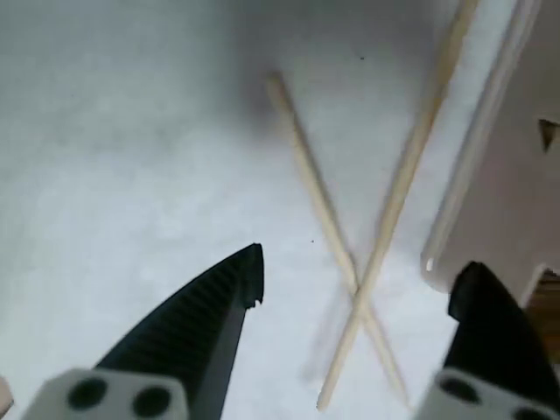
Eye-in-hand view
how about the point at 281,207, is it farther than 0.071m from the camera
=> yes
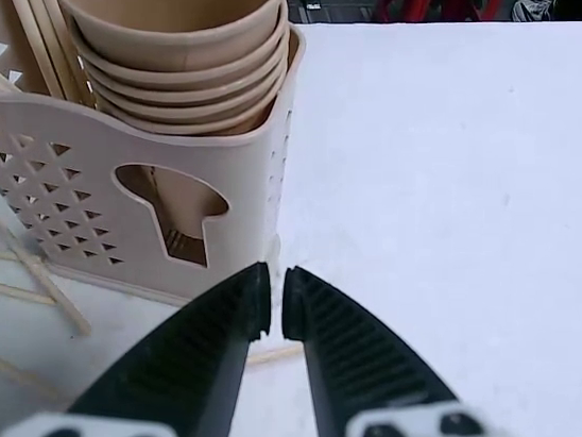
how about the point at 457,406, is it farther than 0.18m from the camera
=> no
